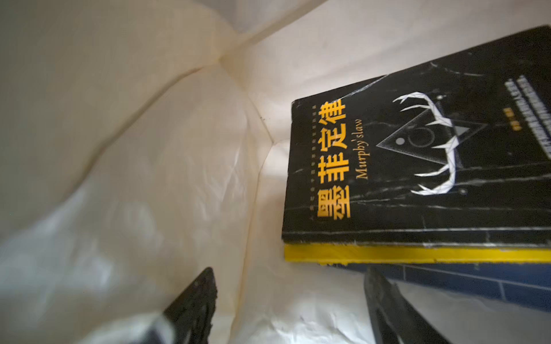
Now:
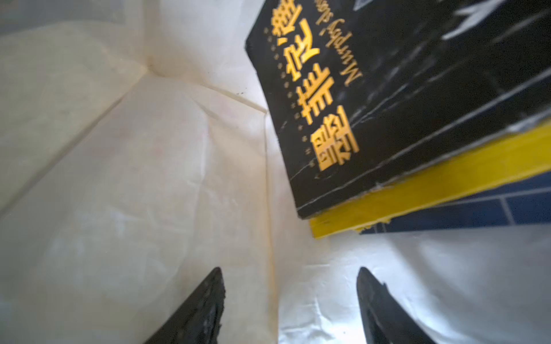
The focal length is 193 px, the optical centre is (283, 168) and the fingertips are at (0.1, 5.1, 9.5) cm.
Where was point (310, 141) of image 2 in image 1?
[317, 193]
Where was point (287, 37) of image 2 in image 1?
[328, 123]
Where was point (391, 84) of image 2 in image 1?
[382, 194]
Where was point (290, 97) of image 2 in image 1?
[313, 157]
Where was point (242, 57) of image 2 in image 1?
[282, 101]
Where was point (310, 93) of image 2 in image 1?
[330, 166]
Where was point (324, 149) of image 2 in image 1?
[325, 203]
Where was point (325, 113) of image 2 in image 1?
[335, 184]
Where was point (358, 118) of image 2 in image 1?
[356, 199]
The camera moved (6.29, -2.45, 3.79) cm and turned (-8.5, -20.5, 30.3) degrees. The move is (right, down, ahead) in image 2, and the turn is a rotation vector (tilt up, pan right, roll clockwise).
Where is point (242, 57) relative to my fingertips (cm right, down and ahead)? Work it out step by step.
In image 1: (282, 101)
Lens distortion: small
Corrected for the turn = (282, 101) rotated by (8.5, 20.5, -30.3) degrees = (306, 57)
Parallax in x = 306 - 242 = 64 px
Pixels from centre = 306 - 283 = 23 px
Depth = (focal length × move right - pixels from centre × move ahead) / parallax = (193 × 6.29 - 23 × 3.79) / 64 = (1213.97 - 87.17) / 64 = 1126.8 / 64 = 17.6 cm
Right of the camera ≈ -3.8 cm
Down from the camera ≈ -9.5 cm
From the fingertips = (right, down, depth) - fingertips = (-3.8, -9.5, 17.6) - (0.1, 5.1, 9.5) = (-3.9, -14.6, 8.1) cm
Between the fingers? no
